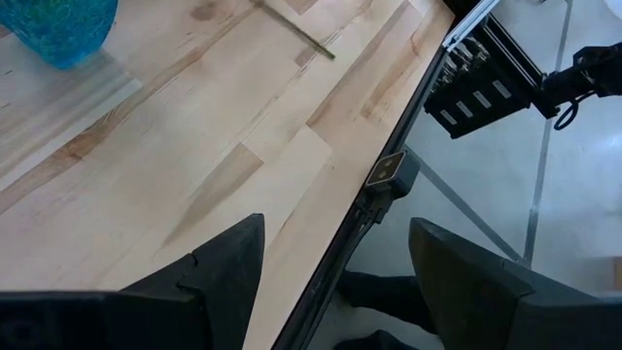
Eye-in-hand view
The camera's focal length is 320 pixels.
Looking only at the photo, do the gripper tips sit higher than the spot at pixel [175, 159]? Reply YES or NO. NO
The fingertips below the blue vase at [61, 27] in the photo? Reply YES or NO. YES
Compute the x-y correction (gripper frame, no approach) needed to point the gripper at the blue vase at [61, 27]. 17.9 centimeters left, 7.8 centimeters up
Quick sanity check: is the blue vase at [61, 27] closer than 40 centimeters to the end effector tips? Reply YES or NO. YES
